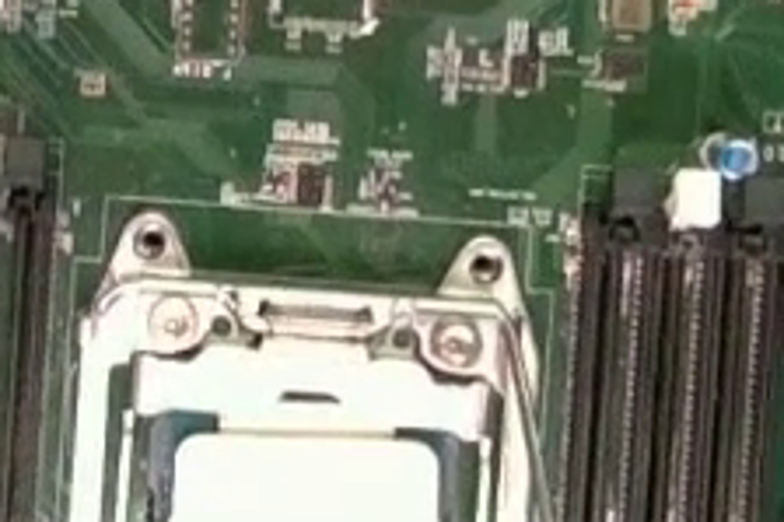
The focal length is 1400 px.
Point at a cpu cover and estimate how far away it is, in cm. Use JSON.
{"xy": [320, 345], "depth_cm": 22.5}
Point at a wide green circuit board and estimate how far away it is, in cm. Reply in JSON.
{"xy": [267, 82], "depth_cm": 23.2}
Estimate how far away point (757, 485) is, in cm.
22.6
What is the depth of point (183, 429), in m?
0.23
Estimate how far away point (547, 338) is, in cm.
23.1
